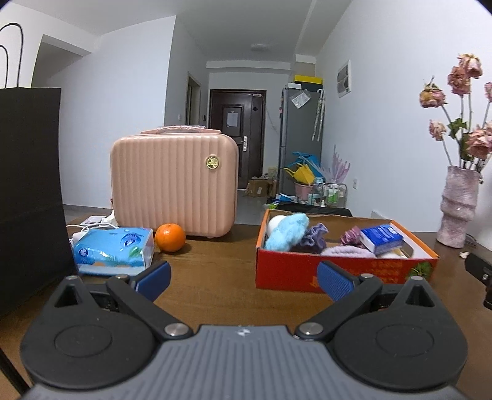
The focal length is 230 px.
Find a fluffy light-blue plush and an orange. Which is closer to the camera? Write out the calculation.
Fluffy light-blue plush: pixel (287, 231), depth ≈ 35.5 cm
Orange: pixel (169, 238), depth ≈ 43.4 cm
Depths: 35.5 < 43.4
Closer: fluffy light-blue plush
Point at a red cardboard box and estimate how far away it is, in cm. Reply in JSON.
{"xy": [310, 270], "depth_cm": 32.4}
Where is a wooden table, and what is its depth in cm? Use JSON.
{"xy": [215, 276], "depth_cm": 37.8}
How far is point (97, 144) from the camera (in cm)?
256.6
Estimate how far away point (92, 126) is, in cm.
250.3
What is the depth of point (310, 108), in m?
2.783
